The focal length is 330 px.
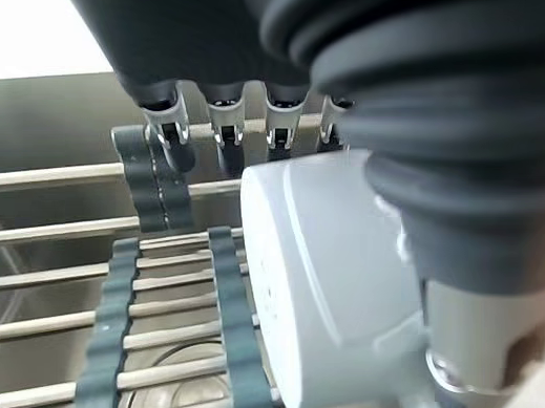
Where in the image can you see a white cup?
[335,281]

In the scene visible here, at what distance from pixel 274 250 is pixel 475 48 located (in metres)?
0.057

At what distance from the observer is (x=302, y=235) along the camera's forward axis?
79 mm

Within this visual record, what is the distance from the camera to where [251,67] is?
0.284ft

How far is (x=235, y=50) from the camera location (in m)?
0.079

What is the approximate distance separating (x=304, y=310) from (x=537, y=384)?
0.244 ft

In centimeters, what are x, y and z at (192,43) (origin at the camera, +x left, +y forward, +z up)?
(1.8, 7.7, 3.5)

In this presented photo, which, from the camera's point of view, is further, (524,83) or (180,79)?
(180,79)

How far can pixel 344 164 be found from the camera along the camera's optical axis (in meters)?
0.092

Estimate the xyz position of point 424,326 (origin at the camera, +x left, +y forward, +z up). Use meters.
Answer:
(-0.034, 0.070, -0.027)

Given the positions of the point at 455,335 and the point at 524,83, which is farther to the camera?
the point at 455,335

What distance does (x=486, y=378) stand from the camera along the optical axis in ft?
0.222

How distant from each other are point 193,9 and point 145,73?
3.0 cm

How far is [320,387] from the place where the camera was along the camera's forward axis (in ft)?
0.244

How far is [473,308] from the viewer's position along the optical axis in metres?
0.059

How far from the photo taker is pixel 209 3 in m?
0.065

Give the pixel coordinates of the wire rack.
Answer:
(56, 322)

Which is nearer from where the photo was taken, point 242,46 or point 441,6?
point 441,6
